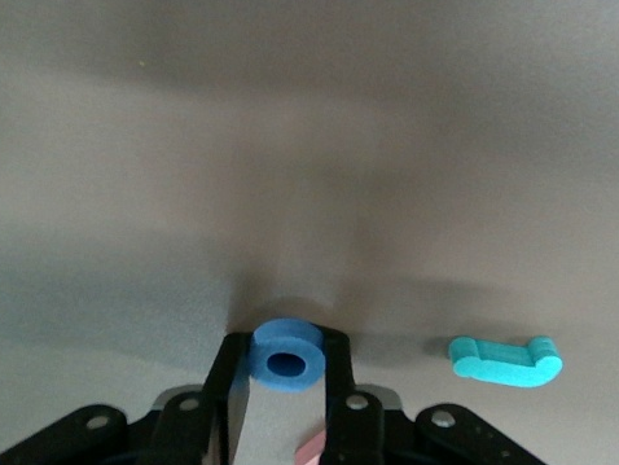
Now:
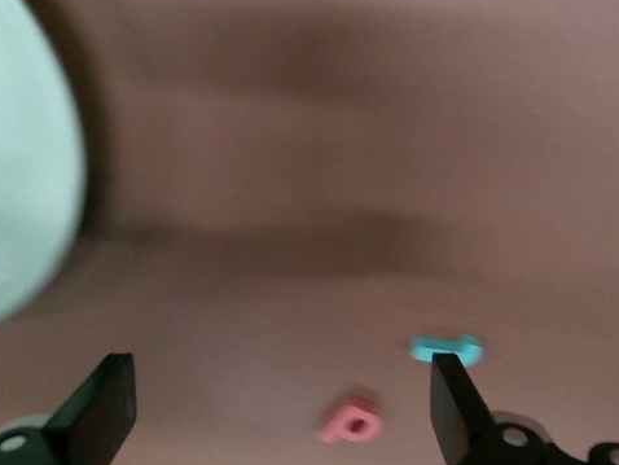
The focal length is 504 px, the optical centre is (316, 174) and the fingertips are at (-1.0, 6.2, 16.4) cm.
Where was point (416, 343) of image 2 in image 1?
[461, 351]
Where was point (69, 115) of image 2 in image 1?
out of view
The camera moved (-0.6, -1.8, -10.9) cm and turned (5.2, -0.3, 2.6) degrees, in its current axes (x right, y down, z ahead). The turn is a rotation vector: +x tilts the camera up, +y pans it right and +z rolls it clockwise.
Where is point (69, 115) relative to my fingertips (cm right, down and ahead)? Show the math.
In image 1: out of view, so can't triangulate
Estimated depth: about 18.3 cm
Right of the camera = (x - centre x) * depth / focal length = (69 - 316) * 18.3 / 504 = -9.0 cm
Down from the camera = (y - centre y) * depth / focal length = (115 - 174) * 18.3 / 504 = -2.1 cm
Offset = (right, down, depth) - fingertips = (-9.0, -2.1, 18.3) - (-1.0, 6.2, 16.4) = (-8.0, -8.3, 1.9) cm
Between the fingers? no
